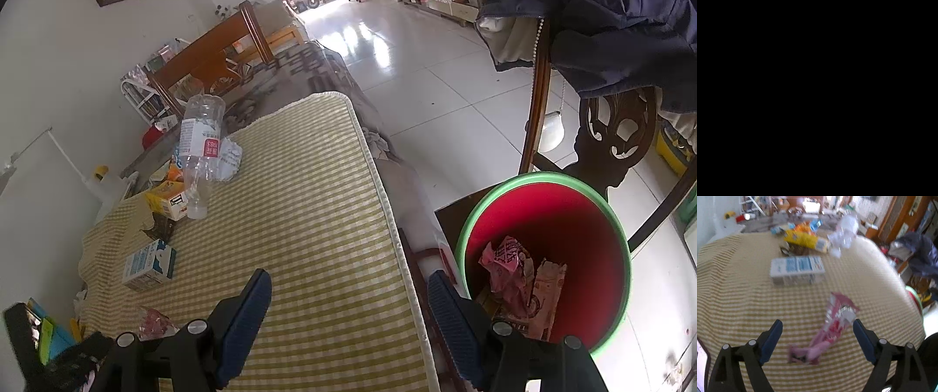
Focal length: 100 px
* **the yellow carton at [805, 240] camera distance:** 25.2 centimetres
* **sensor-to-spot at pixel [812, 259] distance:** 21.9 centimetres
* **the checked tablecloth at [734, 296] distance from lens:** 18.2 centimetres
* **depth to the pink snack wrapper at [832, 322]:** 15.7 centimetres
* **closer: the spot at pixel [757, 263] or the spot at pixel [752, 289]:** The spot at pixel [752, 289]
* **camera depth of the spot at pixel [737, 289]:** 19.3 centimetres
